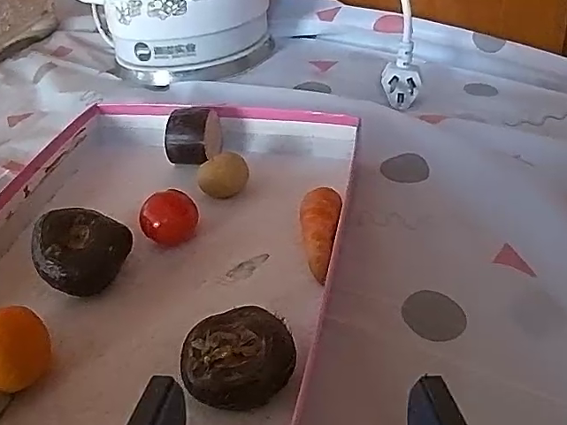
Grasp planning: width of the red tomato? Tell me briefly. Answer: Side to side, the width of the red tomato is about 1.2 in.
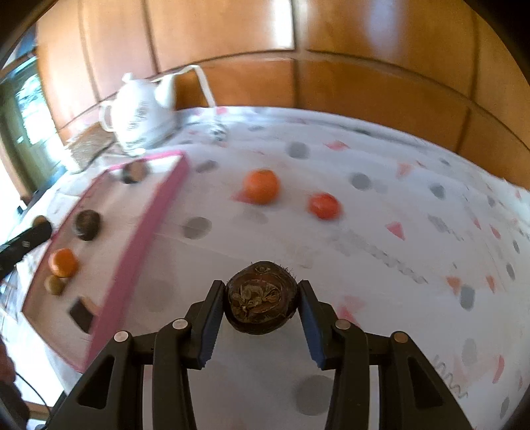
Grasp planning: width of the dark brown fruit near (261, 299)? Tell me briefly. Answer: Side to side, the width of the dark brown fruit near (261, 299) is about 1.7 in.
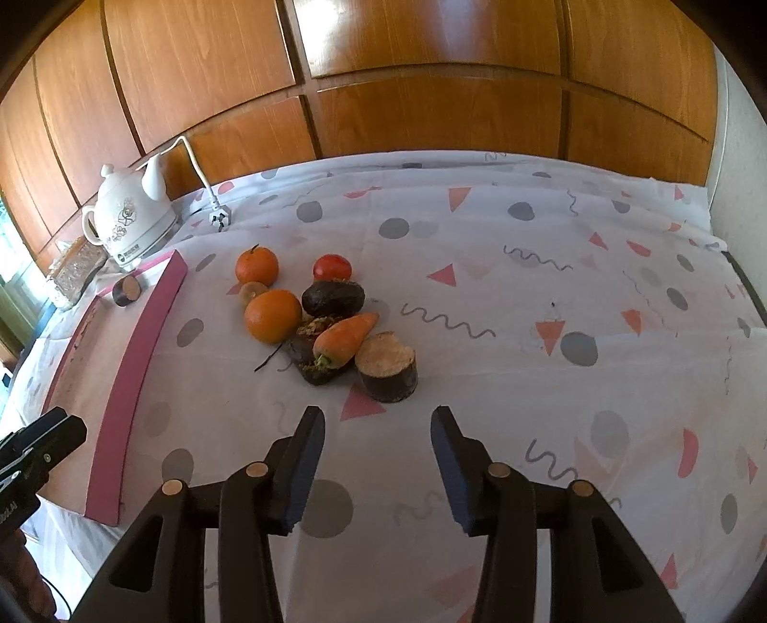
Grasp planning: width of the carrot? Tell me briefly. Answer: Side to side, the width of the carrot is about 0.7 in.
